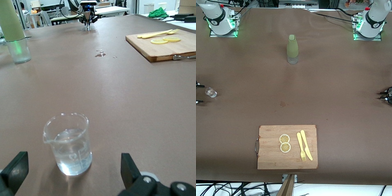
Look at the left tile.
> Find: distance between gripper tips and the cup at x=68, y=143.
Around 2 cm to the cup at x=68, y=143.
